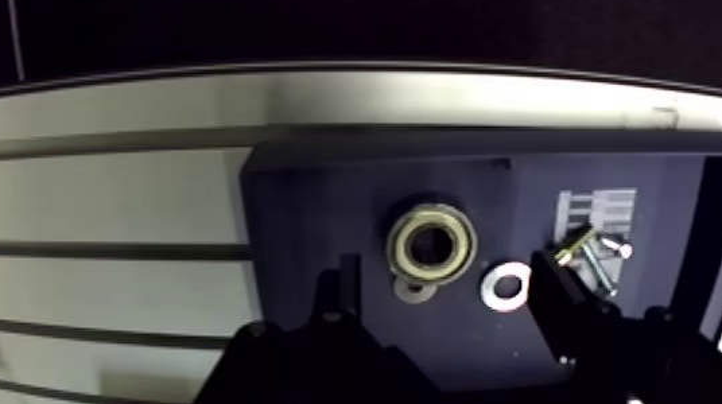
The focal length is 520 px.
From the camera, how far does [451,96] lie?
18.4 centimetres

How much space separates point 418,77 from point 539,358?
14.3cm

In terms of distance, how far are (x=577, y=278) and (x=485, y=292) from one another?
0.208 ft

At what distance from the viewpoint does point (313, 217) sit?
0.20m

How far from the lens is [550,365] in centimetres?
23.0

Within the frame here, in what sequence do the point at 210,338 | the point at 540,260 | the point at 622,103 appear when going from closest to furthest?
the point at 540,260 < the point at 622,103 < the point at 210,338

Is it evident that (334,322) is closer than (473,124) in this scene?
Yes

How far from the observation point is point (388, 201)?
0.636 ft

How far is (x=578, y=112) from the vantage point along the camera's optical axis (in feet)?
0.61

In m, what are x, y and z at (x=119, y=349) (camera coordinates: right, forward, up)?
(-0.122, 0.234, -0.074)

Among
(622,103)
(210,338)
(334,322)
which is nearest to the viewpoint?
(334,322)

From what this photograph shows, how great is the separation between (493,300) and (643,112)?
0.10m

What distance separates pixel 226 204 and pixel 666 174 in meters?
0.18

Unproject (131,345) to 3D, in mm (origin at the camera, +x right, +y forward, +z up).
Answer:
(-114, 232, -71)

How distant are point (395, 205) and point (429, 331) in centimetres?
6.3

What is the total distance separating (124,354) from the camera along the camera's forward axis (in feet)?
0.77

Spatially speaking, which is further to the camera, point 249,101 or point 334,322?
point 249,101

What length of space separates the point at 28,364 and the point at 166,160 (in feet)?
0.54

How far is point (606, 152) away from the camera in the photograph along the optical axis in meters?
0.16

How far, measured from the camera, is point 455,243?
0.19m

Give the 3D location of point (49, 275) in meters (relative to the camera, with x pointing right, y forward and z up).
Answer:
(-0.150, 0.215, -0.034)

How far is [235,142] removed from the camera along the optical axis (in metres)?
0.19
